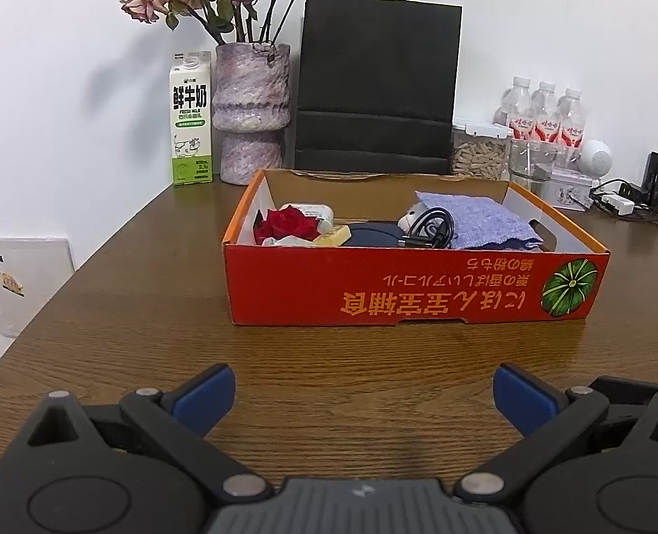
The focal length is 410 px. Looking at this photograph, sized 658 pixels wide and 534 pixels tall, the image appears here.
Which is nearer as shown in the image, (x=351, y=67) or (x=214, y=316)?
(x=214, y=316)

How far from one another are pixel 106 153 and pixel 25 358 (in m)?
0.629

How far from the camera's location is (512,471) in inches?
2.36

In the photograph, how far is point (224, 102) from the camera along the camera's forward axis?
60.6 centimetres

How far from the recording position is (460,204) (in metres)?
0.417

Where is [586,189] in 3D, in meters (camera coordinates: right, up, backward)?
(0.475, 0.147, -0.637)

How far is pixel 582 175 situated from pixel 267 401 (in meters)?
0.711

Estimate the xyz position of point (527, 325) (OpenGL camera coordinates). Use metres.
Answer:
(0.173, -0.052, -0.324)

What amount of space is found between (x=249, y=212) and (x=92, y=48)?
65.0 cm

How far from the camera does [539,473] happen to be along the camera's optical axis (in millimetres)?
60

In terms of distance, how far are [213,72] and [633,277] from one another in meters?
0.726

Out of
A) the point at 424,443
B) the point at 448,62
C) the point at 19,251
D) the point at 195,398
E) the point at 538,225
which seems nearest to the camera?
the point at 195,398

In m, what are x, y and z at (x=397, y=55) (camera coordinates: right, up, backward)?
(0.103, 0.335, -0.576)

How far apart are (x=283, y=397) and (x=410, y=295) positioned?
0.408ft

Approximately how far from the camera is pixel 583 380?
0.258 metres

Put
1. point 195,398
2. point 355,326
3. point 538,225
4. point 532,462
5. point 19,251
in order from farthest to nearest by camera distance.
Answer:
1. point 19,251
2. point 538,225
3. point 355,326
4. point 195,398
5. point 532,462

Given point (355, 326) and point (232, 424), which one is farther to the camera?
point (355, 326)

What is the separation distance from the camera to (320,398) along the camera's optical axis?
0.254 m

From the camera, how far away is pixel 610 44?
616 millimetres

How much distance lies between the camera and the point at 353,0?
0.543 meters

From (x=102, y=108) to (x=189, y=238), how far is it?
491 millimetres

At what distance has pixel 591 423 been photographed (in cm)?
7.2

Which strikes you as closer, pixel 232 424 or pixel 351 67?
pixel 232 424
